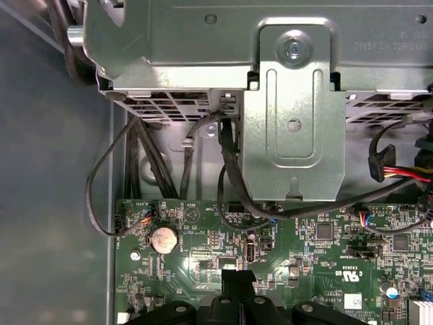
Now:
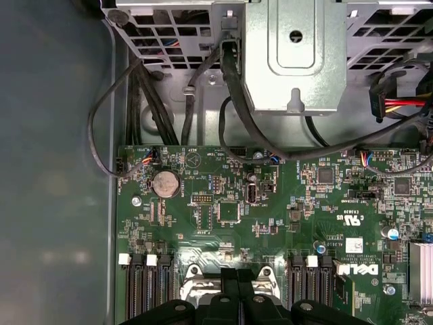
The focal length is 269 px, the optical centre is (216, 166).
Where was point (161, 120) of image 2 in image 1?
[160, 173]
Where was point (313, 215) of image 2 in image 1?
[312, 271]
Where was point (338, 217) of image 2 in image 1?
[337, 273]
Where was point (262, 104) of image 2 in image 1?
[261, 196]
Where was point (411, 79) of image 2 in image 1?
[411, 130]
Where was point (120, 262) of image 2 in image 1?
[118, 321]
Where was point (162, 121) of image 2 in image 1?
[161, 174]
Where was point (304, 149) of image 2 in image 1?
[302, 207]
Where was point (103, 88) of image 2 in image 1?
[102, 145]
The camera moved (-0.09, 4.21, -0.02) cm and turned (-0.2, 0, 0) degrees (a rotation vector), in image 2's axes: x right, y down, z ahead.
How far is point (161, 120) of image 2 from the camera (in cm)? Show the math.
Match in image 1: (160, 173)
Lens distortion: small
With the camera's turn undone = (160, 173) rotated by (0.2, 0, 0) degrees = (160, 172)
Disparity in y = 172 - 120 = 52 px
Pixels from centre = 172 - 166 = 6 px
Depth = (focal length * move down - pixels from centre * move ahead) / disparity = (269 * 4.21 - 6 * (-0.02)) / 52 = (1132.49 - (-0.12)) / 52 = 1132.61 / 52 = 21.8 cm
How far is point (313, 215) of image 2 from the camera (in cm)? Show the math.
Match in image 1: (312, 271)
Lens distortion: small
With the camera's turn undone = (312, 271) rotated by (0.2, 0, 0) degrees = (312, 270)
Disparity in y = 270 - 215 = 55 px
Pixels from centre = 270 - 166 = 104 px
Depth = (focal length * move down - pixels from centre * move ahead) / disparity = (269 * 4.21 - 104 * (-0.02)) / 55 = (1132.49 - (-2.08)) / 55 = 1134.57 / 55 = 20.6 cm
